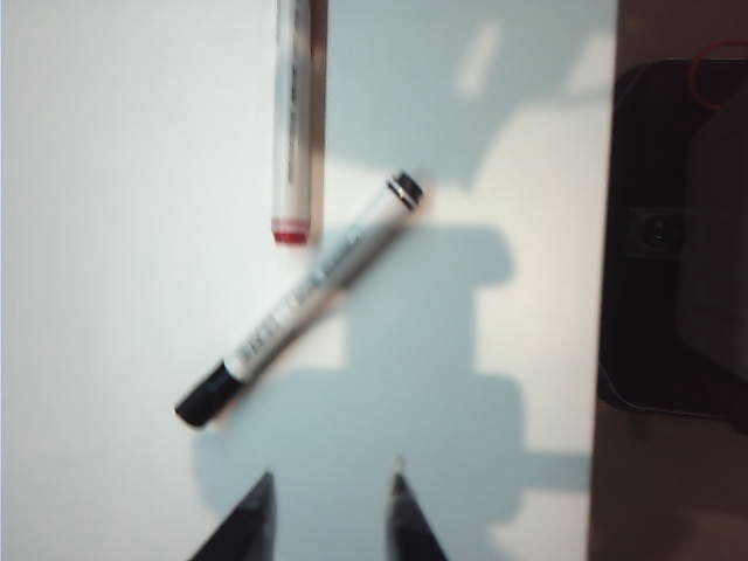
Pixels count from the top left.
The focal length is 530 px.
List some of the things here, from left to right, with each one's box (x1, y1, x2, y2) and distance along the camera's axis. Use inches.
1. black marker: [175, 173, 423, 427], 8.5 in
2. red marker: [271, 0, 311, 244], 8.9 in

